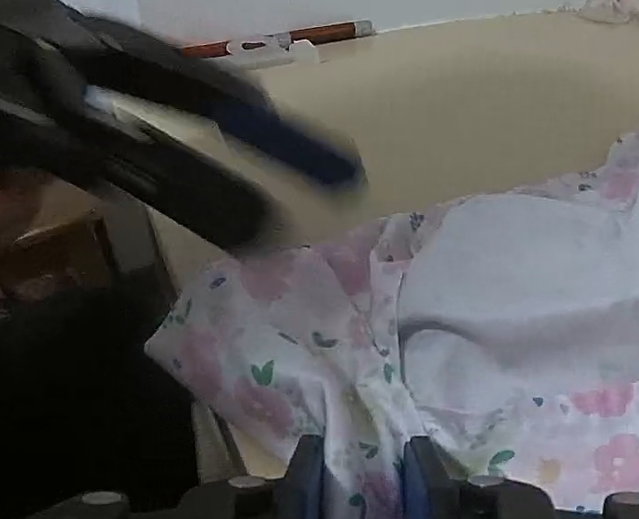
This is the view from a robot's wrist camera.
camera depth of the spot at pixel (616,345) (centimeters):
14
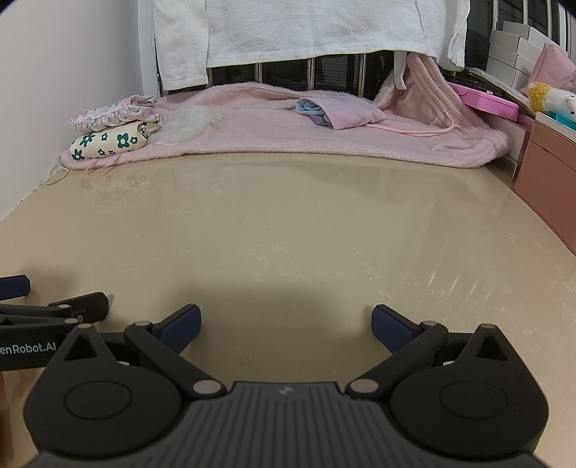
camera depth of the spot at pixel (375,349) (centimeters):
14
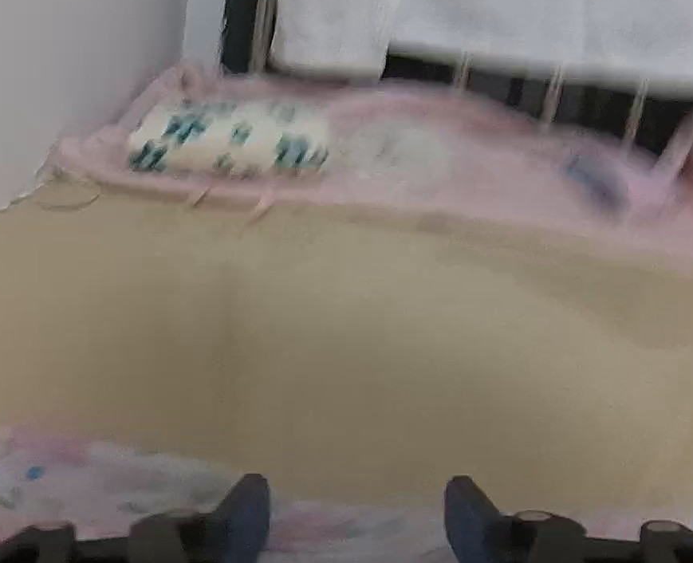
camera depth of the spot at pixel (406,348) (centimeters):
30
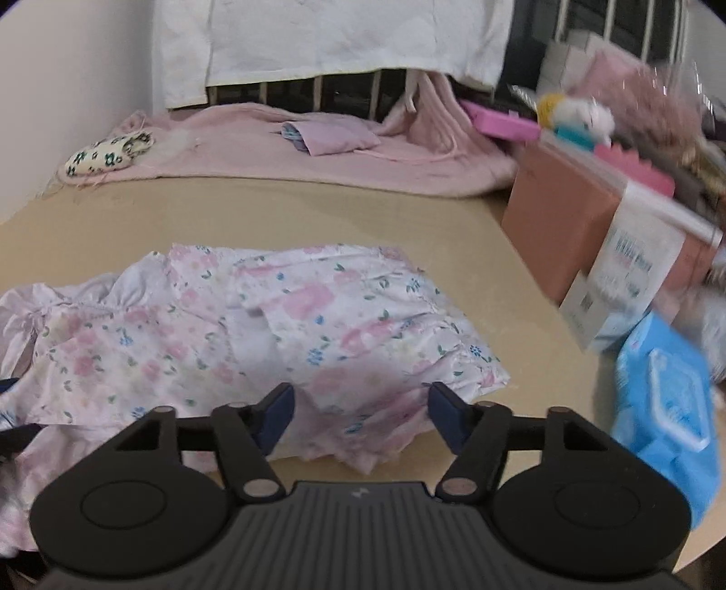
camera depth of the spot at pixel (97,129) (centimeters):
55
